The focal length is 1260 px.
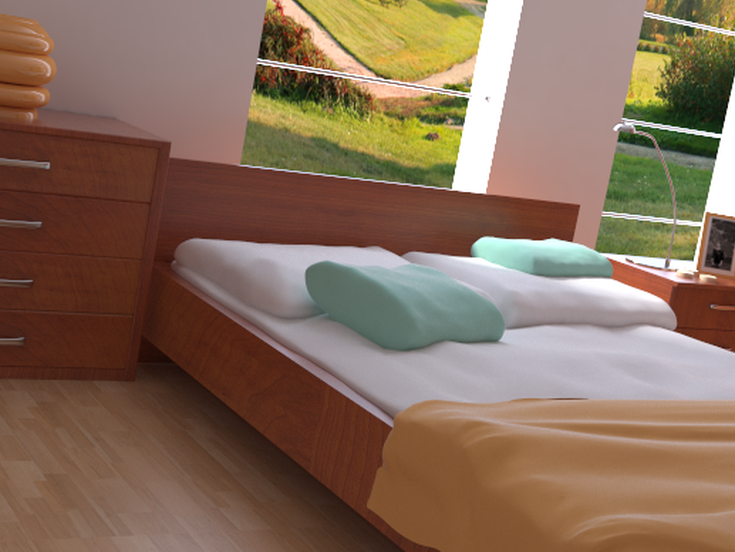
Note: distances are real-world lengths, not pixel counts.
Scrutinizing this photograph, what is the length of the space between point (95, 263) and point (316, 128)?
122 inches

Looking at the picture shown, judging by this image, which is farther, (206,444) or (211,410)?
(211,410)

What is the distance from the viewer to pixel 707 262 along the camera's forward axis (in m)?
3.93

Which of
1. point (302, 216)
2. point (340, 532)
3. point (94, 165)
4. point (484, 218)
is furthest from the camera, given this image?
point (484, 218)

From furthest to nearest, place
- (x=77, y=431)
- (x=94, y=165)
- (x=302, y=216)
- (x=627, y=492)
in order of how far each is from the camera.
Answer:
(x=302, y=216)
(x=94, y=165)
(x=77, y=431)
(x=627, y=492)

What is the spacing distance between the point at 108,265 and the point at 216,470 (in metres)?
0.68

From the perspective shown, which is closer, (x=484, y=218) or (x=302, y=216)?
(x=302, y=216)

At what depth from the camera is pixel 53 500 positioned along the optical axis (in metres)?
2.38

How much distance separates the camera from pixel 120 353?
317 cm

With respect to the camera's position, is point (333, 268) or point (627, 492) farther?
point (333, 268)

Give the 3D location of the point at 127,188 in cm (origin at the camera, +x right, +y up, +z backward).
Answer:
(-59, 21, -307)

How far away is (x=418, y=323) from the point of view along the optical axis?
8.85 feet

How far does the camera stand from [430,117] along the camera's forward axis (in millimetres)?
6279

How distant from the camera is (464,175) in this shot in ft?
13.9

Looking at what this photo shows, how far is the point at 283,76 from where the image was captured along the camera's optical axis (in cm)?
595

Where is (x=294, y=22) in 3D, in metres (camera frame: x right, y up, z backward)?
(-0.34, 1.20, -5.91)

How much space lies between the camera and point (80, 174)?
3.00 meters

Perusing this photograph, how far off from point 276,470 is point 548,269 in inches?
44.2

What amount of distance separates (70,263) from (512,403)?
1216mm

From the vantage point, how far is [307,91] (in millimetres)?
6023

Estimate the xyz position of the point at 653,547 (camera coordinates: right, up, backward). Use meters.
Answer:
(0.40, -0.38, -1.81)

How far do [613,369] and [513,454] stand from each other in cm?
89

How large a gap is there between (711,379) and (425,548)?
3.97 feet
